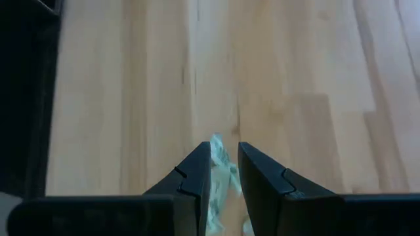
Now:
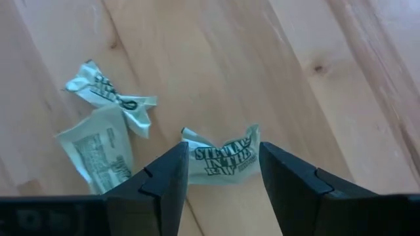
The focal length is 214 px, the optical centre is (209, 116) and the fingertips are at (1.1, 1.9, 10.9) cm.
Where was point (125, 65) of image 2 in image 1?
[236, 145]
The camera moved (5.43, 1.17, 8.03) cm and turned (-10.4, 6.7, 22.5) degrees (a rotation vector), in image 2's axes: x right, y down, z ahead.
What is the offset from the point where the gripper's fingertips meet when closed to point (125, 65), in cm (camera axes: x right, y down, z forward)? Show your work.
In image 1: (236, 145)
Lens distortion: small
With the camera's turn undone = (236, 145) rotated by (10.4, -6.7, -22.5) degrees = (213, 99)
Disparity in x = 213 - 125 = 88 px
Pixels from centre = 213 - 209 = 4 px
Depth = (focal length * move right - pixels from centre * move ahead) / disparity = (214 * 5.43 - 4 * 8.03) / 88 = (1162.02 - 32.12) / 88 = 1129.9 / 88 = 12.8 cm
Right of the camera = (x - centre x) * depth / focal length = (125 - 209) * 12.8 / 214 = -5.0 cm
Down from the camera = (y - centre y) * depth / focal length = (65 - 116) * 12.8 / 214 = -3.1 cm
Offset = (right, down, depth) - fingertips = (-5.0, -3.1, 12.8) - (1.1, 1.9, 10.9) = (-6.1, -5.0, 1.9) cm
Is that point where the fingertips would close? no
